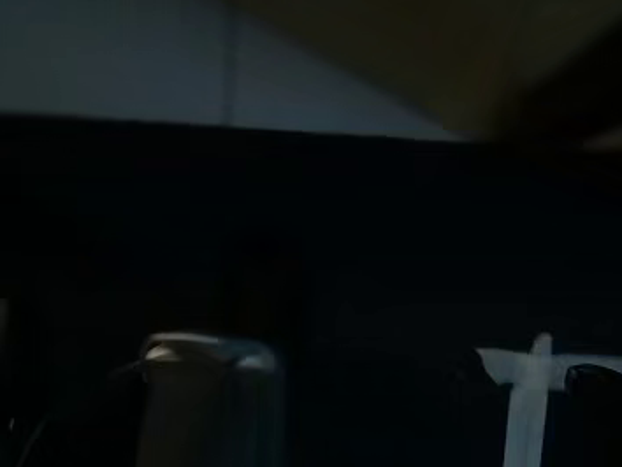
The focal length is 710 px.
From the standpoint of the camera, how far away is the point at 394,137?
0.653 m

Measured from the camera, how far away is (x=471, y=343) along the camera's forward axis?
0.650 metres

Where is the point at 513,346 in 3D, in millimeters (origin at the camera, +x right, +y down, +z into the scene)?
(187, 105, 650)

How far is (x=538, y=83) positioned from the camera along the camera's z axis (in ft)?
2.139

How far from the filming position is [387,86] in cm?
65.5

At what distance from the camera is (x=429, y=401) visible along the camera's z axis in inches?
25.61

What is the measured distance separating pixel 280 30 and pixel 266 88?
0.054 metres

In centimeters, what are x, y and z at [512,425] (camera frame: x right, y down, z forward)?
(18.8, 18.0, 65.1)

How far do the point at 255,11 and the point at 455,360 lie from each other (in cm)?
36.8

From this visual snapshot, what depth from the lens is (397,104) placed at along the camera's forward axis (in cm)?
65.4

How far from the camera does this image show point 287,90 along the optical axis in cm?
65.6

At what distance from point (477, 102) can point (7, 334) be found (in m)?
0.479

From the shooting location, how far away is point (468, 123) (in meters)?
0.653

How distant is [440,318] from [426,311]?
0.048ft

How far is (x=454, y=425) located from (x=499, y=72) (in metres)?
0.326

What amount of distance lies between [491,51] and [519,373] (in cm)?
29.5

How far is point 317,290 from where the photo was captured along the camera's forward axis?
649 millimetres

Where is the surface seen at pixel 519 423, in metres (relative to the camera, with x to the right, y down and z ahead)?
(0.194, 0.178, 0.652)
